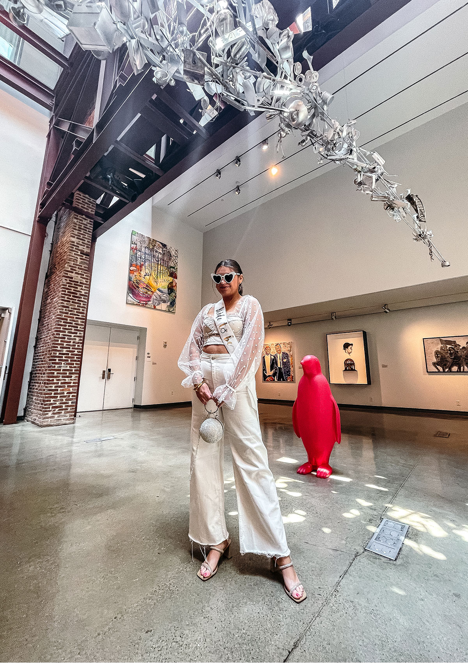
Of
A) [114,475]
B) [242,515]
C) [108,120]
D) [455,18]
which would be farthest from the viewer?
[455,18]

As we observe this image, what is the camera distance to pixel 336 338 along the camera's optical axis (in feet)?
28.6

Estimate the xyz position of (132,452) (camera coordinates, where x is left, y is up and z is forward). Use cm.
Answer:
(124, -147, 337)

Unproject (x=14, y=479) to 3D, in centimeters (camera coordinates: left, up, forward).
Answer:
(194, -130, 244)

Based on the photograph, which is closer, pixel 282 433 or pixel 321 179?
pixel 282 433

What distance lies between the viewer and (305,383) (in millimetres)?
2801

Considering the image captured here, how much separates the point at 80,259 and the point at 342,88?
5.77 m

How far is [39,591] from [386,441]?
169 inches

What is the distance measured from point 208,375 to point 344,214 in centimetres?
691

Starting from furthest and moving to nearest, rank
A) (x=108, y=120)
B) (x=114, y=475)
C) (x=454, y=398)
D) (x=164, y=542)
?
(x=454, y=398)
(x=108, y=120)
(x=114, y=475)
(x=164, y=542)

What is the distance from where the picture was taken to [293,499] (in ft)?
6.90

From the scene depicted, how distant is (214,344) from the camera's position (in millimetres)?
1378

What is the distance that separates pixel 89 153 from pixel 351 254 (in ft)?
18.2

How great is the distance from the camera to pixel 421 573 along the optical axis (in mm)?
1304

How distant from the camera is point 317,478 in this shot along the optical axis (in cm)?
259

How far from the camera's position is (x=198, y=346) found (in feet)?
5.03

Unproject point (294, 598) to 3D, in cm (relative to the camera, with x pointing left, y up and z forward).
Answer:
(-24, -107, 111)

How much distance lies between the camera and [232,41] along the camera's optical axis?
3.58ft

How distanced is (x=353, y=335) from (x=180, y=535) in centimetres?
792

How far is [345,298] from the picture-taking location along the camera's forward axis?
668 cm

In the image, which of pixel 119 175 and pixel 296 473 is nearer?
pixel 296 473

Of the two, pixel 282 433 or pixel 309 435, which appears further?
pixel 282 433

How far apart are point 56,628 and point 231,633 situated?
2.06 ft
